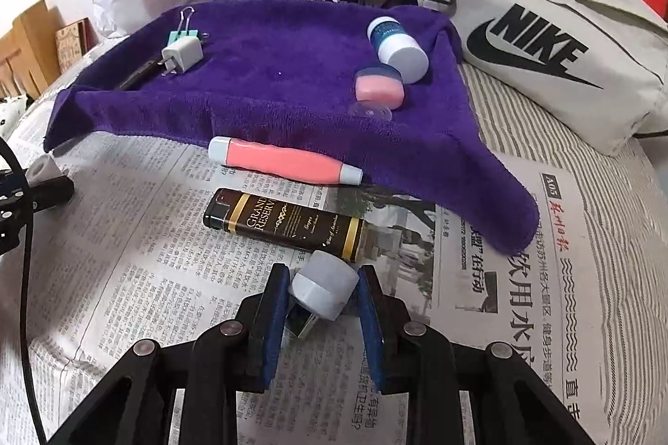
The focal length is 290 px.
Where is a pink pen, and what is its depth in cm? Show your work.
Pixel: (283, 161)
Endpoints: (282, 178), (288, 148)
Apparent size = sqrt((288 - 282)^2 + (178 - 148)^2) = 31 px
True size ≈ 1.6 cm
Depth = focal length * true size / apparent size = 290 * 1.6 / 31 = 15.0 cm
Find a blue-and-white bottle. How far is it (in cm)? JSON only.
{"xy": [396, 42], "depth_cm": 19.8}
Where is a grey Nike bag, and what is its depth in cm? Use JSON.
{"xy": [548, 44], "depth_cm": 17.4}
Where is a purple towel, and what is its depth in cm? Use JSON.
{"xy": [269, 82], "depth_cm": 21.2}
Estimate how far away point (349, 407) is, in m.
0.091
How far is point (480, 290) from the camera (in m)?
0.122
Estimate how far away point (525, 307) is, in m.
0.114
